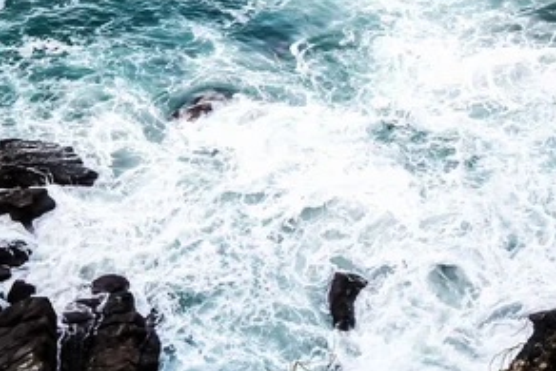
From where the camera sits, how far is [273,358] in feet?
60.6

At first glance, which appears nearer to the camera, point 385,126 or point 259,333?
point 259,333

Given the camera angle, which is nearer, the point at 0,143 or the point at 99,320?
the point at 99,320

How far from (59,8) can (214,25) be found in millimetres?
6803

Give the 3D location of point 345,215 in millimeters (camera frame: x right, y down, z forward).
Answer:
(2096, 915, 21515)

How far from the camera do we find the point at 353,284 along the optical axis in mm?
19641

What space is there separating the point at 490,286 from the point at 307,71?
36.8 ft

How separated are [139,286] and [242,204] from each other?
4.13m

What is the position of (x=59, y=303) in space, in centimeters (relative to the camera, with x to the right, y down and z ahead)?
(-587, 314, 1916)

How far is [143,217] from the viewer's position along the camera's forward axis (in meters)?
21.8

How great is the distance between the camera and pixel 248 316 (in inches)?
763

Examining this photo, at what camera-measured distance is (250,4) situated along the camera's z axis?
2973 cm

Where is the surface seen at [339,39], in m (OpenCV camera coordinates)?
(2.54, -6.00, 27.78)

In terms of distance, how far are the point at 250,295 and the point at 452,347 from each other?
560cm

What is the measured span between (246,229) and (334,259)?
2.87 meters

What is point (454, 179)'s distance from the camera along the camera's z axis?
22251 mm

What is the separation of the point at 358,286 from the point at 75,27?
16.7 metres

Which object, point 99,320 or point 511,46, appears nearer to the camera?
point 99,320

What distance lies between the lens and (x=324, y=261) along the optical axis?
20.5 m

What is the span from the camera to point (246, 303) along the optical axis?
1967 cm

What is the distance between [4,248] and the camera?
2042 cm
